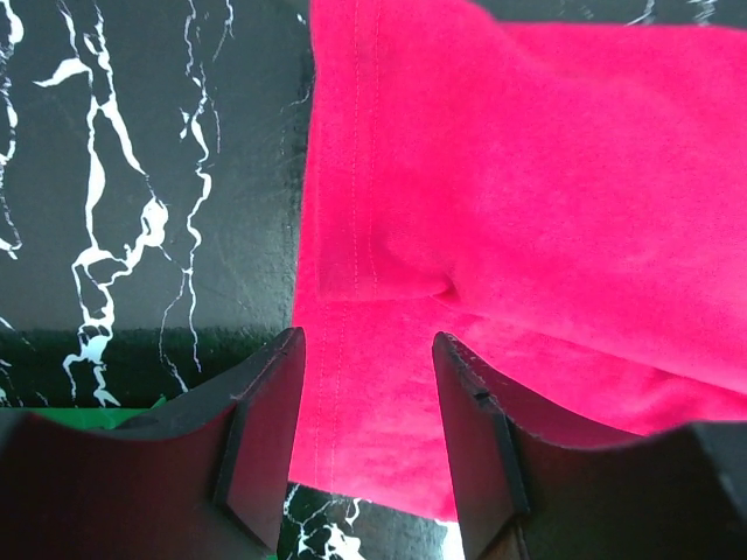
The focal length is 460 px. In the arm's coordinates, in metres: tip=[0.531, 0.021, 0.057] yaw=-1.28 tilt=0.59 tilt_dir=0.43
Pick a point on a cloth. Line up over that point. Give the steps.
Cloth: at (525, 191)
Where the gripper would land: (378, 308)
Error right in the picture ≈ 0.052 m
Error up in the picture ≈ 0.047 m
Picture right, in the arm's axes = (cos(yaw), sin(yaw)) = (cos(-1.28), sin(-1.28)) = (0.287, -0.958)
Picture up, in the arm's axes = (-sin(yaw), cos(yaw)) = (0.958, 0.287)
Move = error right × picture right + error up × picture up = 0.052 × (0.287, -0.958) + 0.047 × (0.958, 0.287) = (0.060, -0.036) m
Goal = tip + move = (0.531, 0.021) + (0.060, -0.036) = (0.591, -0.015) m
Distance to move = √(0.060² + (-0.036)²) = 0.070 m
Lined up to begin with (within 0.02 m)? 0.070 ≥ 0.02, so no
